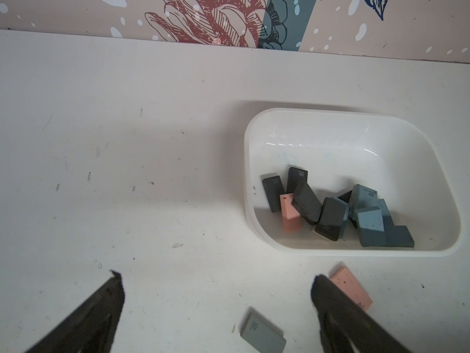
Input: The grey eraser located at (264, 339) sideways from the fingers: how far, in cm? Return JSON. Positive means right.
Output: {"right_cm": 5.3}
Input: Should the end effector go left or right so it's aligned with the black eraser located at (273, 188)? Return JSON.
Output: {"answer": "right"}
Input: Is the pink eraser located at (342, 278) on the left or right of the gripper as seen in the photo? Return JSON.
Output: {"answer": "right"}
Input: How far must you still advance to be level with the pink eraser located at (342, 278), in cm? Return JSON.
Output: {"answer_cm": 9.8}
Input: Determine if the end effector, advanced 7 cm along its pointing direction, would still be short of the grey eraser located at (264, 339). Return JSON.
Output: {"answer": false}
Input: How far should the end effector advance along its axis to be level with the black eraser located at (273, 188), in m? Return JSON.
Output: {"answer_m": 0.170}
